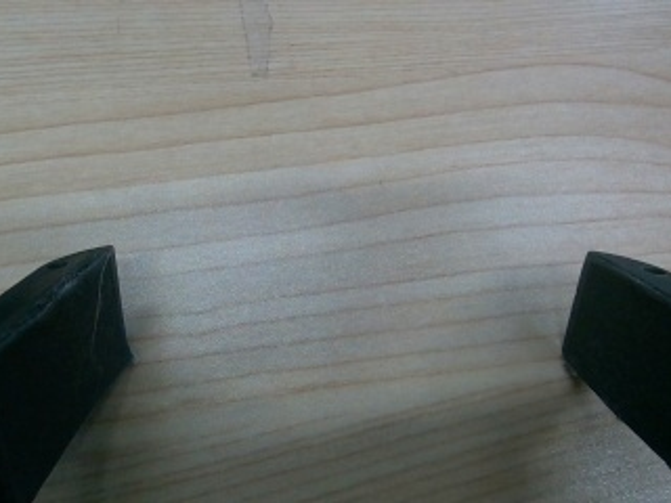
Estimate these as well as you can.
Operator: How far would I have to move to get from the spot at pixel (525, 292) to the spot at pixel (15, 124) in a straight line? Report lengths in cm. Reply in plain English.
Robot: About 13.8 centimeters apart.
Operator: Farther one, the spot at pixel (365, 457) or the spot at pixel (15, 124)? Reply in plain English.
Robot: The spot at pixel (15, 124) is the farther one.
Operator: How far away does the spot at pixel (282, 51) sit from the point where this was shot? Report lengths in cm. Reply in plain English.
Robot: It's 13.3 centimeters away.
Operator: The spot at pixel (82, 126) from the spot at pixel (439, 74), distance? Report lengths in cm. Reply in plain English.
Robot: Looks like 10.1 centimeters.
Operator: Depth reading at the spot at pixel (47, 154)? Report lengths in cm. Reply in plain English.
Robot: It's roughly 11.4 centimeters from the lens.
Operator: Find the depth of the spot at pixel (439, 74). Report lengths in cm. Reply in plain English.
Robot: I'd estimate 13.3 centimeters.
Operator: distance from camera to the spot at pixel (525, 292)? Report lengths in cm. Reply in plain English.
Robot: Looks like 10.6 centimeters.
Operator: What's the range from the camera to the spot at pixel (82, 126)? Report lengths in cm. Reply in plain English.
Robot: Its depth is about 11.8 centimeters.
